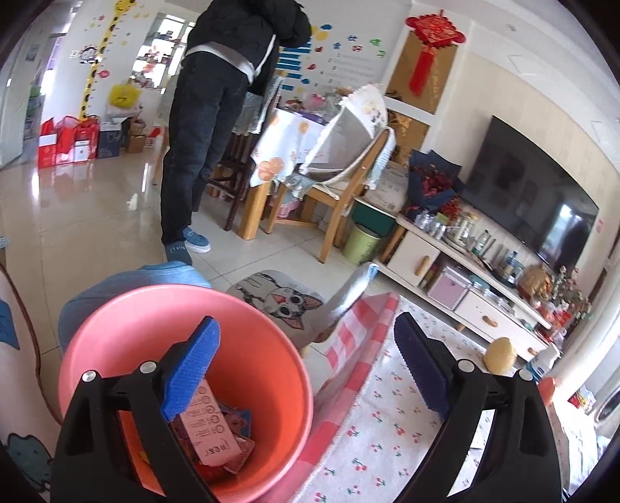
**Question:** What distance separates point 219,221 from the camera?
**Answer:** roughly 146.8 centimeters

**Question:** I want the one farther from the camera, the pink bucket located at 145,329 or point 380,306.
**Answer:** point 380,306

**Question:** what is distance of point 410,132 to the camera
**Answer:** roughly 144.3 centimeters

